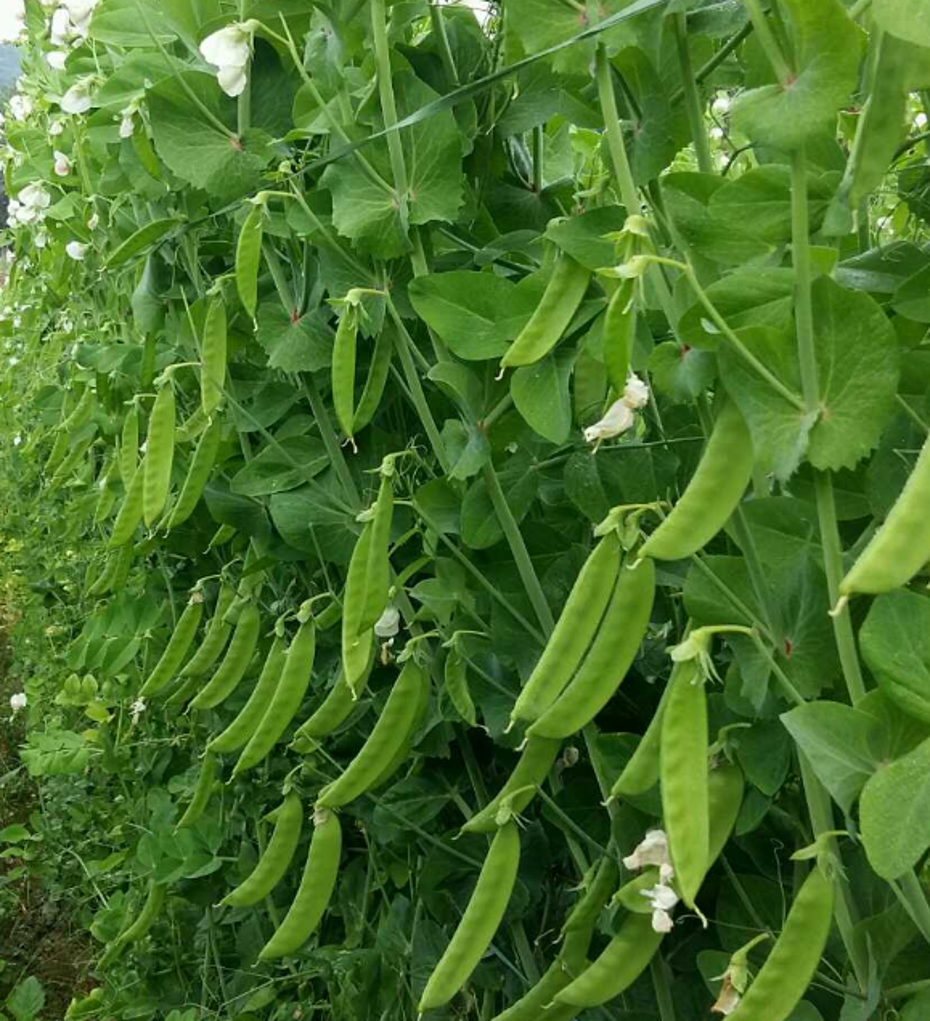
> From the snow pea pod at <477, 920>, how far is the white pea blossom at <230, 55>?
About 37.3 cm.
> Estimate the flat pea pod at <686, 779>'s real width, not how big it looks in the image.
About 1.4 cm.
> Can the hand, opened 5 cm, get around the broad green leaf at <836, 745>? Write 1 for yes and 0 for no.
1
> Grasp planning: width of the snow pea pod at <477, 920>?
About 1.4 cm.
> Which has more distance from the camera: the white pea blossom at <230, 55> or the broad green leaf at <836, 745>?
The white pea blossom.
